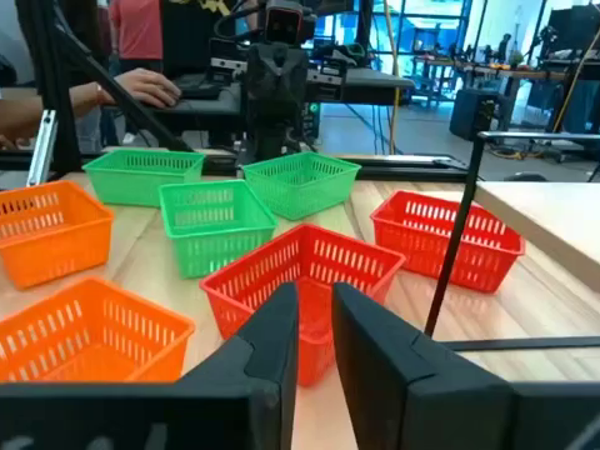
Q: Pixel (473, 218) is how far from the camera in cm?
A: 48.4
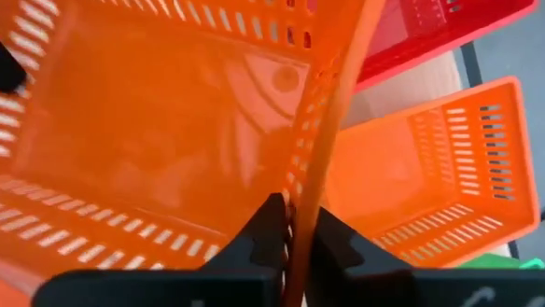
Q: Pixel (217, 116) is how far from the camera in cm?
A: 19.8
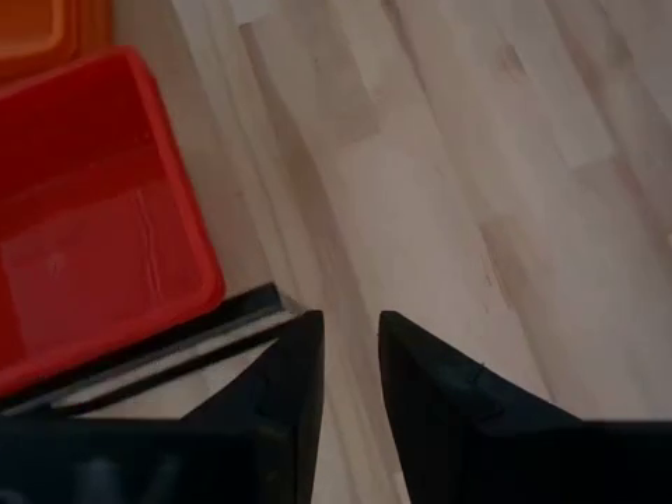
Q: Pixel (657, 174) is how far from the camera in cm?
A: 38.9
